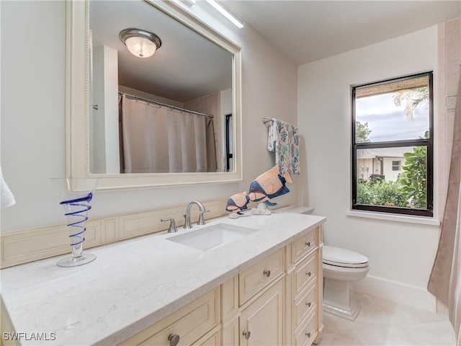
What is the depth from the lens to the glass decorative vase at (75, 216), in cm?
84.8
